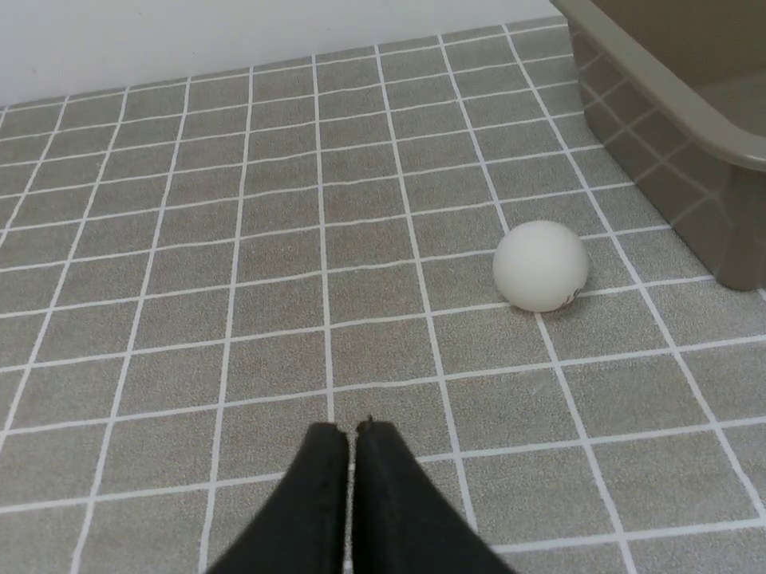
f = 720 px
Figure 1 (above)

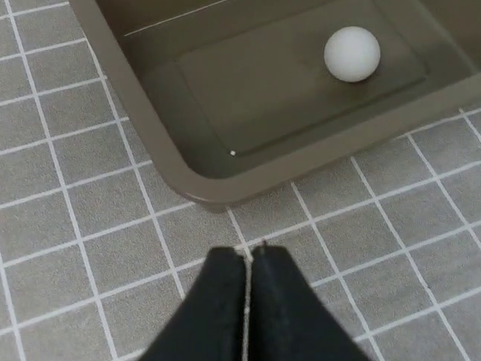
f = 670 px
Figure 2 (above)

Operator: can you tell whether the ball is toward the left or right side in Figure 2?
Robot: right
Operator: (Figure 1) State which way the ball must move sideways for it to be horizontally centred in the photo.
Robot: left
